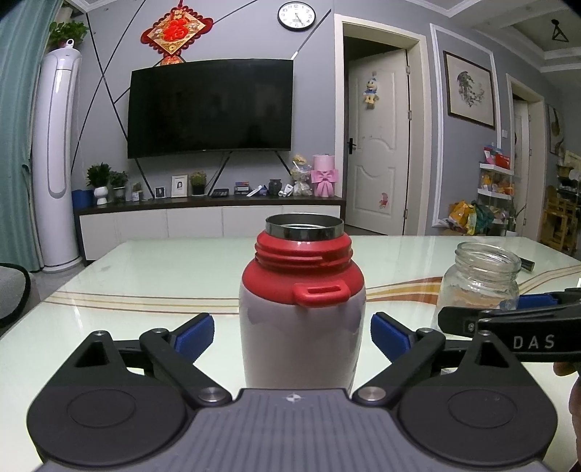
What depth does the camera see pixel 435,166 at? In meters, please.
1.998 meters
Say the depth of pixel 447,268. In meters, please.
0.468 meters
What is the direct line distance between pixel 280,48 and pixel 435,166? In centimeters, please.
156.9 centimeters
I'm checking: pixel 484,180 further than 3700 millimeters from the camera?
no
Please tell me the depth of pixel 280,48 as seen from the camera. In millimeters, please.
1590 millimeters
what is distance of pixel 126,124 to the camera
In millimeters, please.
1606 millimeters
